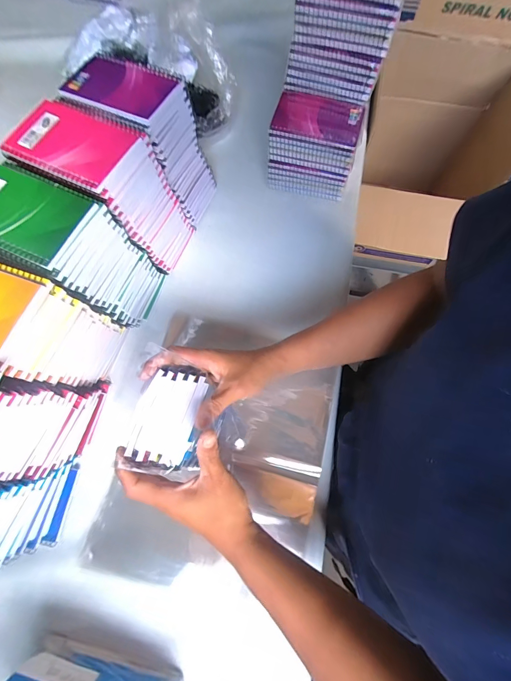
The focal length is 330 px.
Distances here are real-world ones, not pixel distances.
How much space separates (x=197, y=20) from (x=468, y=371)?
0.679m

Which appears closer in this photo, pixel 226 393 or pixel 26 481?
pixel 226 393

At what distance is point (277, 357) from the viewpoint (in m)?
0.360

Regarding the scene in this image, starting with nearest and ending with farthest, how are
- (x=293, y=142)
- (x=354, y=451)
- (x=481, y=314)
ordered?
(x=481, y=314) < (x=354, y=451) < (x=293, y=142)

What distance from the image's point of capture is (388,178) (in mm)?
1040

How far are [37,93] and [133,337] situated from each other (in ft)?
1.875

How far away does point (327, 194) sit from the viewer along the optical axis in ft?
1.790

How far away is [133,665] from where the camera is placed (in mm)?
371

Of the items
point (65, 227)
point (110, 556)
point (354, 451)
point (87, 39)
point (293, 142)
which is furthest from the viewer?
point (87, 39)

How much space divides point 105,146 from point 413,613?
48.7 centimetres

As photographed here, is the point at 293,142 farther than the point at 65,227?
Yes

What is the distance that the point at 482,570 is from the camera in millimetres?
171

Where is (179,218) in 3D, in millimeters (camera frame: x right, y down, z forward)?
(-114, -186, 494)

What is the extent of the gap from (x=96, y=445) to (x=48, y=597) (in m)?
0.168

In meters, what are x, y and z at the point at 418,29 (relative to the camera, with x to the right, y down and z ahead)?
(0.332, -0.635, 0.630)

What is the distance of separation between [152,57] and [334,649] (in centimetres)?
84.7

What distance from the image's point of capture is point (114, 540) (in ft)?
1.358

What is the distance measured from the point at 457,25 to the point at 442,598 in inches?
37.03

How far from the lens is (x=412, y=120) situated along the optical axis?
0.828 meters

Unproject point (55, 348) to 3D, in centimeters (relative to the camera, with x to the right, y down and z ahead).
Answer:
(-20.2, 0.7, 34.2)

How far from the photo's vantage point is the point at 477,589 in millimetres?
169

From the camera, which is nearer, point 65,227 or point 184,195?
point 65,227

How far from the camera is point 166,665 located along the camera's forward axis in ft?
1.232
